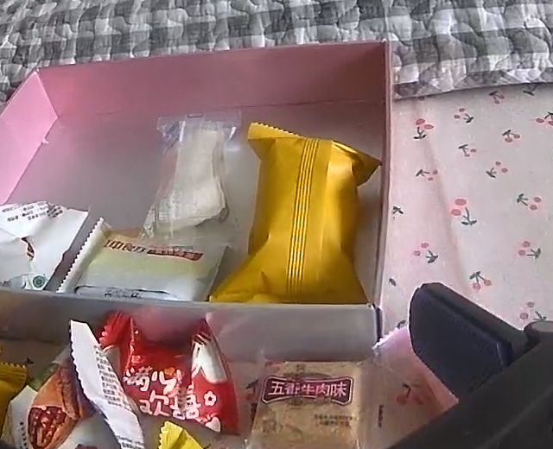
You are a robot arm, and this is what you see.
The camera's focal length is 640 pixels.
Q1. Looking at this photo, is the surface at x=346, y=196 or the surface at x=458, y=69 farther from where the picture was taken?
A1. The surface at x=458, y=69, by depth.

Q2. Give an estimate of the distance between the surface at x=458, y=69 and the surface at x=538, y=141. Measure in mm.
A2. I'd say 70 millimeters.

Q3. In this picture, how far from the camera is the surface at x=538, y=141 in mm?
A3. Approximately 358 millimeters.

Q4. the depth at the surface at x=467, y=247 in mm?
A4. Depth: 312 millimeters.

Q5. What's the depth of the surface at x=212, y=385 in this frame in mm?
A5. Maybe 257 millimeters.

